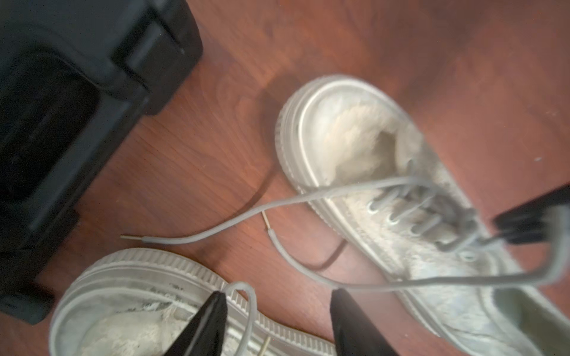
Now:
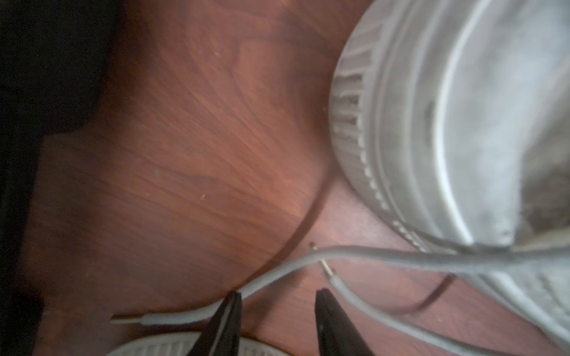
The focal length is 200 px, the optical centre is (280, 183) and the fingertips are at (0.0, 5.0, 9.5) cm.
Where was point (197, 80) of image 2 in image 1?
[216, 108]
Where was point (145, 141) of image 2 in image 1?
[181, 130]
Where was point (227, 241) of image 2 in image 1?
[211, 195]
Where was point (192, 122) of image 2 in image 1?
[209, 126]
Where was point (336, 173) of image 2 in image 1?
[278, 168]
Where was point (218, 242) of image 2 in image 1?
[205, 195]
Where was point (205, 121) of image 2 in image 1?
[216, 127]
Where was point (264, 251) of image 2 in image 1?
[232, 206]
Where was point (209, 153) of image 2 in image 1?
[213, 143]
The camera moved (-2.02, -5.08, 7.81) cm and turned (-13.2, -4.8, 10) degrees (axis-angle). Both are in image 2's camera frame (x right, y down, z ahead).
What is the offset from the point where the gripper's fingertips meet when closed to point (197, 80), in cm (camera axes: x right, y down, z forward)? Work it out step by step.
In image 1: (216, 108)
Lens distortion: small, but non-square pixels can throw off triangulation
Depth by eye: about 8.6 cm
Right of the camera: about -3.6 cm
Down from the camera: about -4.2 cm
Offset = (right, down, depth) - fingertips = (-3.6, -4.2, 8.6) - (0.0, 5.0, 9.5) = (-3.6, -9.2, -0.9) cm
If I closed now, would that point be between the fingertips? no
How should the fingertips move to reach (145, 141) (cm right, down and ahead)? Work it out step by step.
In image 1: (181, 130)
Lens distortion: small, but non-square pixels can throw off triangulation
Depth by eye: about 9.2 cm
Right of the camera = (x - centre x) * depth / focal length = (145 - 280) * 9.2 / 200 = -6.2 cm
Down from the camera = (y - centre y) * depth / focal length = (141 - 183) * 9.2 / 200 = -1.9 cm
Offset = (right, down, depth) - fingertips = (-6.2, -1.9, 9.2) - (0.0, 5.0, 9.5) = (-6.2, -6.9, -0.3) cm
If I closed now, would that point be between the fingertips? no
